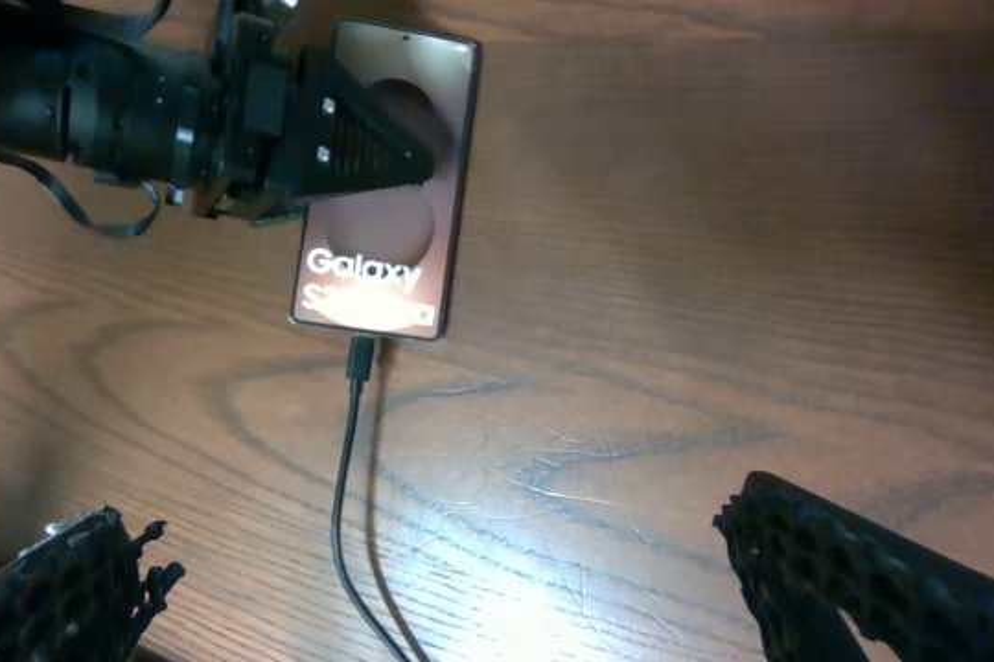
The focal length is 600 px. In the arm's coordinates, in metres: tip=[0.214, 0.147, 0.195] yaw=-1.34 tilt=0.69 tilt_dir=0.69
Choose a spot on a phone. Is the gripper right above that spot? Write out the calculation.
Phone: pixel (378, 232)
Spot straight below the gripper: (561, 472)
Error right in the image ~ -0.088 m
Error up in the image ~ 0.122 m
Image right, in the arm's axes = (cos(yaw), sin(yaw)) = (cos(-1.34), sin(-1.34)) = (0.229, -0.973)
Image up, in the arm's axes = (-sin(yaw), cos(yaw)) = (0.973, 0.229)
Move = error right * image right + error up * image up = -0.088 * (0.229, -0.973) + 0.122 * (0.973, 0.229) = (0.099, 0.114) m
Goal = tip + move = (0.214, 0.147) + (0.099, 0.114) = (0.313, 0.261) m
Length of the move = sqrt(0.099**2 + 0.114**2) = 0.151 m
Lined up (within 0.02 m)? 0.151 >= 0.02, so no
